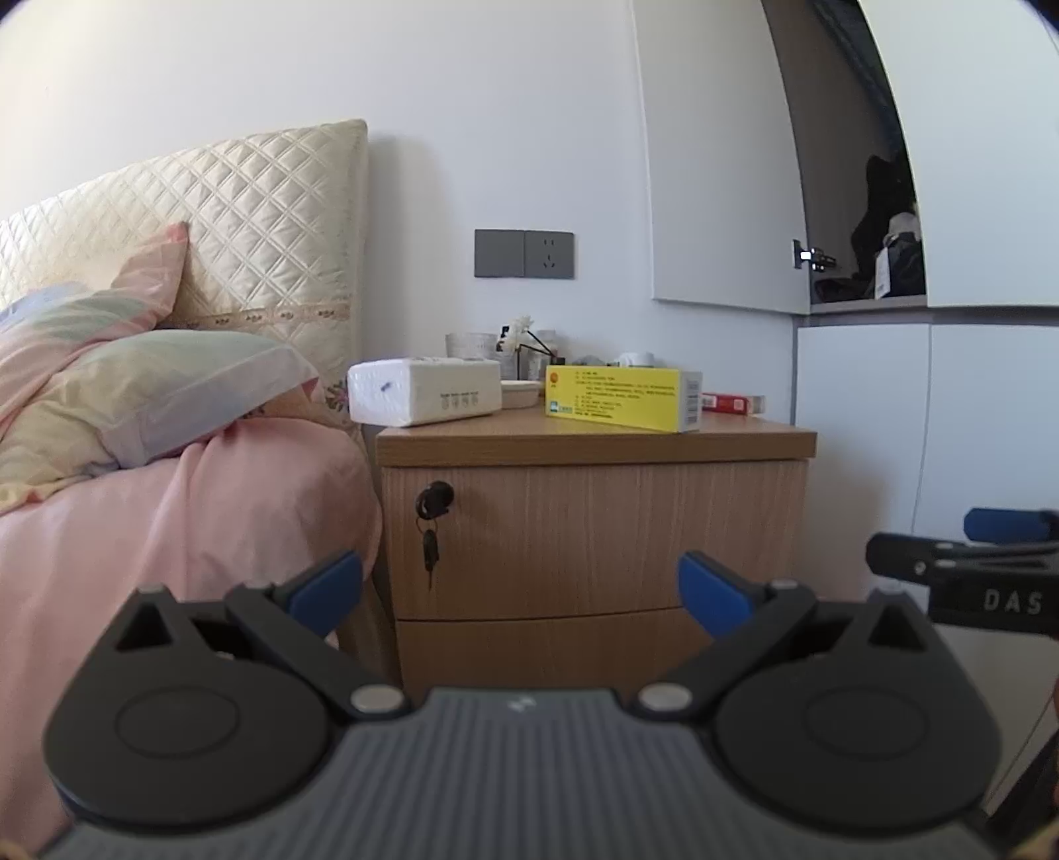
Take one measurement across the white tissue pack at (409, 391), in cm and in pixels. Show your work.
True size ~ 15.8 cm
Opposite edges: (349, 395), (500, 386)
Apparent size = sqrt((500 - 349)**2 + (395 - 386)**2) = 151 px
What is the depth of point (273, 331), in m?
0.641
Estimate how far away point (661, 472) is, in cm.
41.5
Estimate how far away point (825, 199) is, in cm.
82.6
